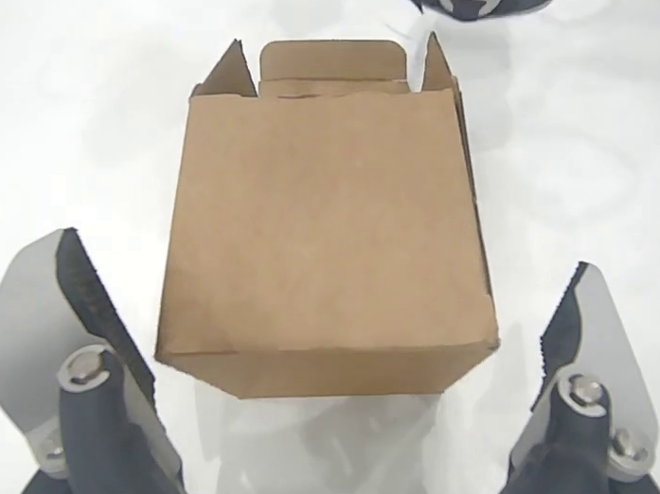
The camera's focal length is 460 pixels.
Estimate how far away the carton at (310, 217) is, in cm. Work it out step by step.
Physical size ≈ 7.8 cm
Edges: (171, 222), (478, 213)
Size in pixels = √((478 - 171)² + (222 - 213)²) = 307 px
Depth = focal length × physical size / size in pixels = 460 × 7.8 / 307 = 11.7 cm
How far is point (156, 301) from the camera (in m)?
0.193
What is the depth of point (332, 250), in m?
0.109
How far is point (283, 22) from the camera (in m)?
0.264
